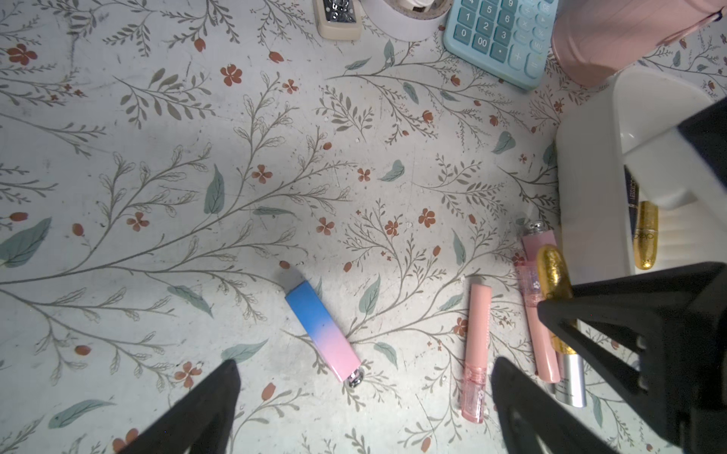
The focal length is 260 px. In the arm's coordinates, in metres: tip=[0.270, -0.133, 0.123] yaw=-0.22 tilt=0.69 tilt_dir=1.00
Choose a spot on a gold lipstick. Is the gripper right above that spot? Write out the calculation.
Gold lipstick: pixel (647, 221)
Spot straight below the gripper: (329, 326)
Error right in the picture ≈ 0.347 m
Error up in the picture ≈ 0.085 m
Picture right, in the arm's axes = (cos(yaw), sin(yaw)) = (cos(-0.22), sin(-0.22)) = (0.976, -0.218)
Picture up, in the arm's axes = (-sin(yaw), cos(yaw)) = (0.218, 0.976)
Move = error right × picture right + error up × picture up = 0.347 × (0.976, -0.218) + 0.085 × (0.218, 0.976) = (0.357, 0.007) m
New position = tip + move = (0.270, -0.133) + (0.357, 0.007) = (0.627, -0.126) m
Length of the move = √(0.357² + 0.007²) = 0.357 m
Lined up (within 0.02 m)? 0.357 ≥ 0.02, so no
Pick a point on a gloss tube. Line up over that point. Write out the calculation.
Gloss tube: pixel (481, 292)
Spot straight below the gripper: (329, 326)
Error right in the picture ≈ 0.131 m
Error up in the picture ≈ 0.018 m
Picture right, in the arm's axes = (cos(yaw), sin(yaw)) = (cos(-0.22), sin(-0.22)) = (0.976, -0.218)
Picture up, in the arm's axes = (-sin(yaw), cos(yaw)) = (0.218, 0.976)
Move = error right × picture right + error up × picture up = 0.131 × (0.976, -0.218) + 0.018 × (0.218, 0.976) = (0.132, -0.011) m
New position = tip + move = (0.270, -0.133) + (0.132, -0.011) = (0.402, -0.144) m
Length of the move = √(0.132² + (-0.011)²) = 0.132 m
Lined up already (within 0.02 m)? 0.132 ≥ 0.02, so no
